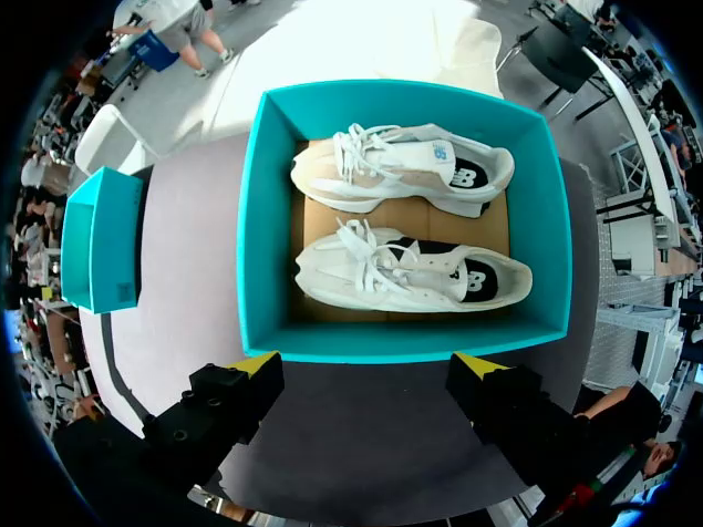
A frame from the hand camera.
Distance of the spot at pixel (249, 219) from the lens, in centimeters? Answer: 21.5 cm
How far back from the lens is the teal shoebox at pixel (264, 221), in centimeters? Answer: 24.7 cm
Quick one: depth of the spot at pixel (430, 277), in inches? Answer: 9.5 in
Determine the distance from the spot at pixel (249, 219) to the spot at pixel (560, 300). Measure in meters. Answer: 0.369 m
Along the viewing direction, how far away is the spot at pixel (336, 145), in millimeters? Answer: 246 mm
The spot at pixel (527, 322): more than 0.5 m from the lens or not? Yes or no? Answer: no
